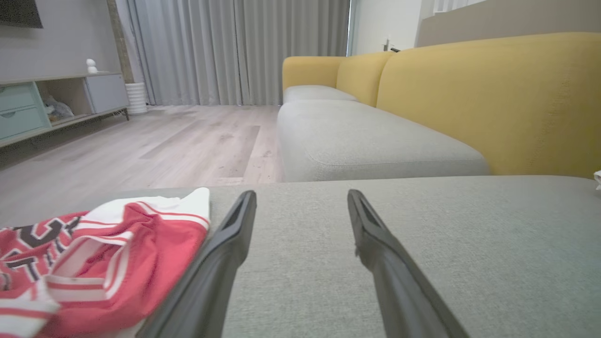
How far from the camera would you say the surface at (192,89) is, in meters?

Maybe 3.32 meters.

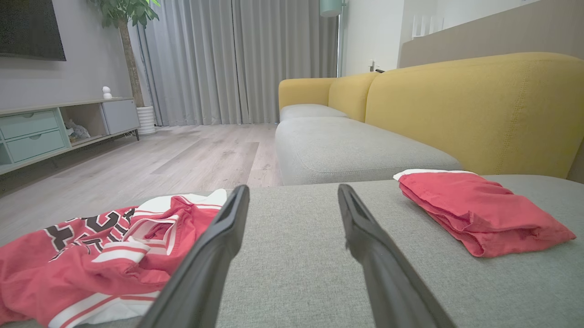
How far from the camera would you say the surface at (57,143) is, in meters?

Maybe 1.60 meters.

